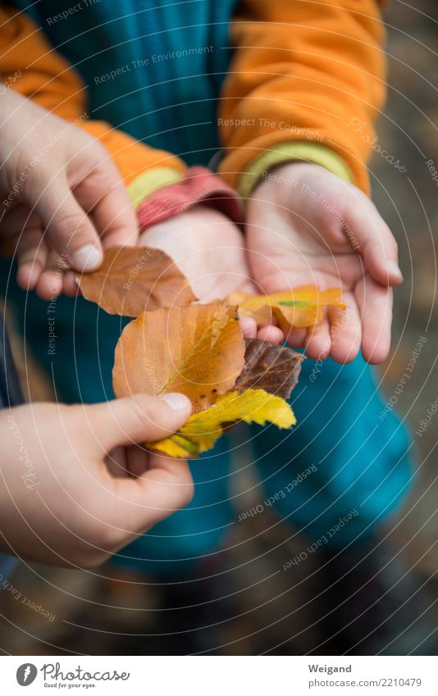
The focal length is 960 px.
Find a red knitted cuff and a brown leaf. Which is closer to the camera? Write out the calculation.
Red knitted cuff: pixel (189, 197), depth ~ 55.7 cm
Brown leaf: pixel (180, 353), depth ~ 47.6 cm
Compare the depths: 47.6 < 55.7
Closer to the camera: brown leaf
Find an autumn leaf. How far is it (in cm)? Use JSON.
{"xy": [223, 417], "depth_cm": 46.7}
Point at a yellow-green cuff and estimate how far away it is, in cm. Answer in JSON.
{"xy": [292, 156], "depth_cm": 55.0}
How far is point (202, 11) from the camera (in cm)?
55.7
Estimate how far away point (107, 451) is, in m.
0.455
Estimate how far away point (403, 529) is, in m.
0.672
